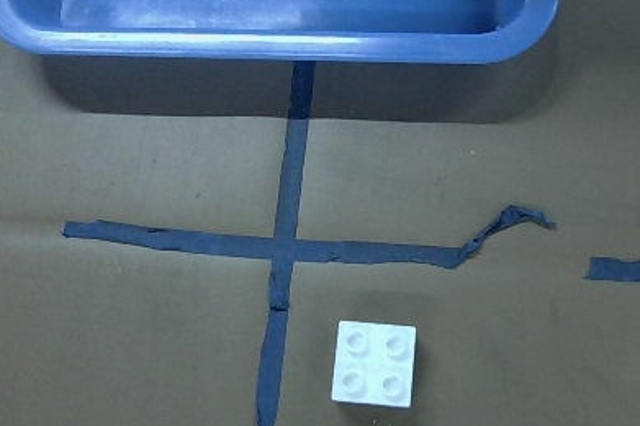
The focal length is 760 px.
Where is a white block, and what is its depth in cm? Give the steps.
Position in the image: (375, 351)
Edges: (370, 404), (377, 324)
Size in pixels = √((377 − 370)² + (404 − 324)²) = 80 px
Physical size ≈ 3.1 cm
Distance = focal length × physical size ÷ size in pixels = 760 × 3.1 ÷ 80 = 29.4 cm
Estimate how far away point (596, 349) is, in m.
0.32
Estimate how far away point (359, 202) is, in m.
0.34
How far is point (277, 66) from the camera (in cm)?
36.2
